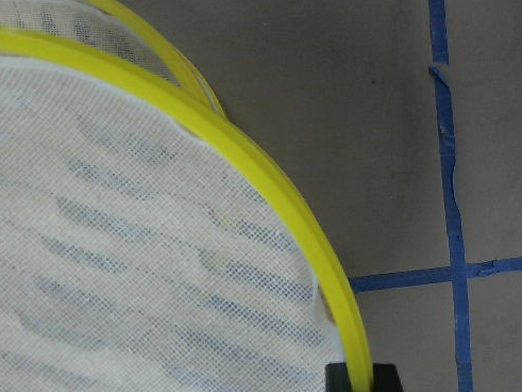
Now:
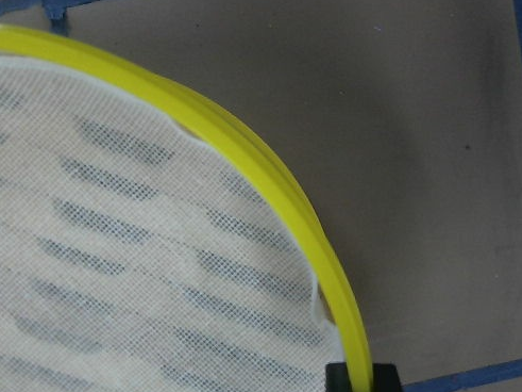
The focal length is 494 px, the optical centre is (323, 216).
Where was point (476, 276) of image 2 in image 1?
[373, 196]
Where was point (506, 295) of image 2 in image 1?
[398, 215]
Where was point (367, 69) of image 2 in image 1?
[289, 5]
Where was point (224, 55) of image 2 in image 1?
out of view
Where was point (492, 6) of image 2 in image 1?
out of view
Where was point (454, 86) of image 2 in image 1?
[366, 26]
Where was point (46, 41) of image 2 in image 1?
moved
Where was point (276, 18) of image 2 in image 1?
out of view
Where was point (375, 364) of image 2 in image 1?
on the gripper
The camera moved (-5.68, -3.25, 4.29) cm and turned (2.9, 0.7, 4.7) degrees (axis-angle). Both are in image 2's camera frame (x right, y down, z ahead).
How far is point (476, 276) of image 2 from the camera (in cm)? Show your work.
Same point in image 1: (373, 196)
Lens distortion: small
Without the rotation = (373, 196) rotated by (-2.9, -0.7, -4.7) degrees = (366, 217)
Shift in x = 366 - 476 = -110 px
Pixels from centre = 366 - 323 = 43 px
Depth = (focal length × move right - pixels from centre × move ahead) / shift = (494 × (-5.68) - 43 × 4.29) / (-110) = (-2805.92 - 184.47) / (-110) = -2990.39 / (-110) = 27.2 cm
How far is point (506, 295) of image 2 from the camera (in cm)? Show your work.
Same point in image 1: (398, 215)
Lens distortion: small
Without the rotation = (398, 215) rotated by (-2.9, -0.7, -4.7) degrees = (393, 234)
Shift in x = 393 - 506 = -113 px
Pixels from centre = 393 - 323 = 70 px
Depth = (focal length × move right - pixels from centre × move ahead) / shift = (494 × (-5.68) - 70 × 4.29) / (-113) = (-2805.92 - 300.3) / (-113) = -3106.22 / (-113) = 27.5 cm
